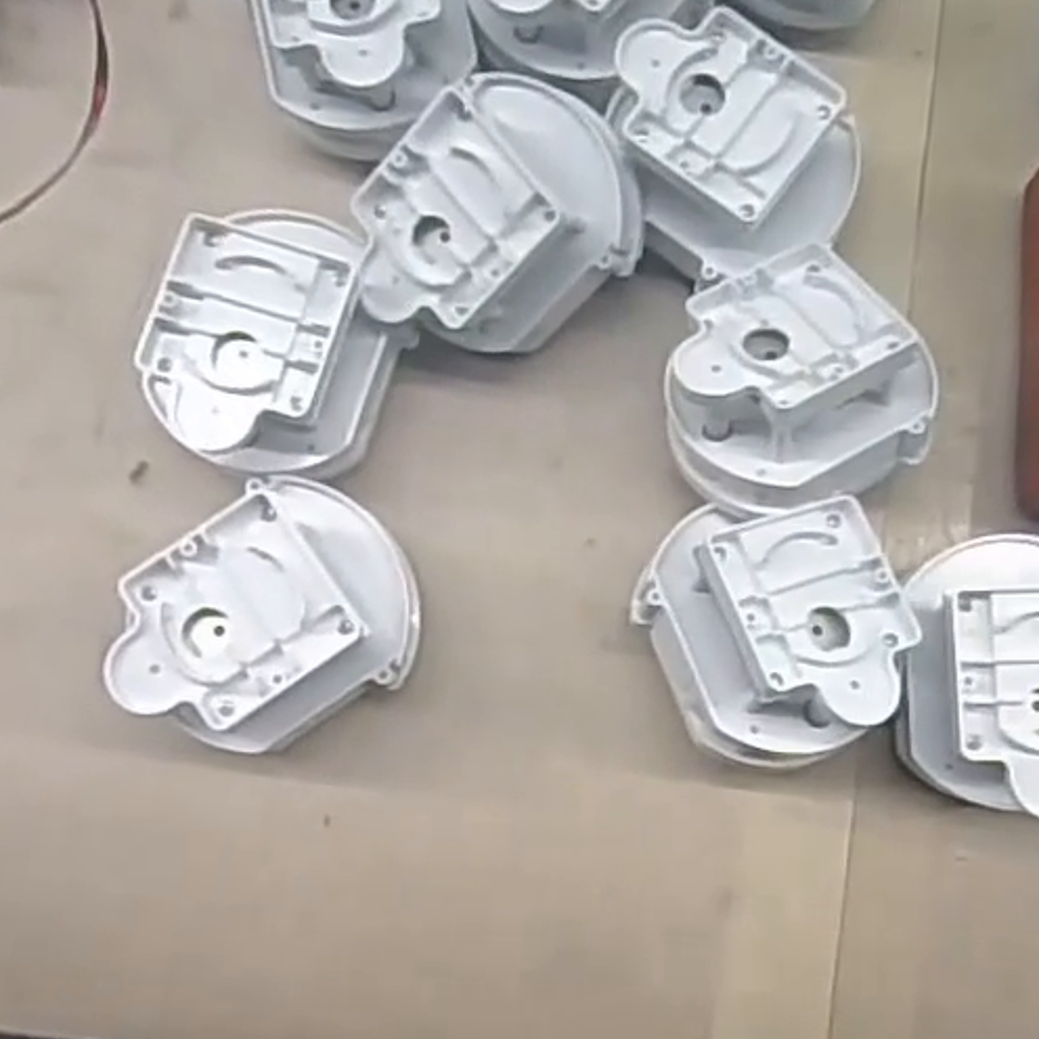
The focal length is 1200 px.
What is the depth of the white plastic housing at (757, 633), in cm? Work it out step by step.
Edges: (630, 621), (918, 621)
Actual size ≈ 7.5 cm
Apparent size = 918 - 630 = 288 px
Depth = focal length × actual size / apparent size = 1200 × 7.5 / 288 = 31.2 cm
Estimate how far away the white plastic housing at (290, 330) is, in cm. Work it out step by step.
Edges: (138, 341), (413, 341)
Actual size ≈ 7.3 cm
Apparent size = 413 - 138 = 275 px
Depth = focal length × actual size / apparent size = 1200 × 7.3 / 275 = 31.9 cm
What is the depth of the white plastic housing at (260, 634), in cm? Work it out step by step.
Edges: (107, 649), (419, 647)
Actual size ≈ 8.0 cm
Apparent size = √((419 - 107)² + (649 - 647)²) = 312 px
Depth = focal length × actual size / apparent size = 1200 × 8.0 / 312 = 30.8 cm
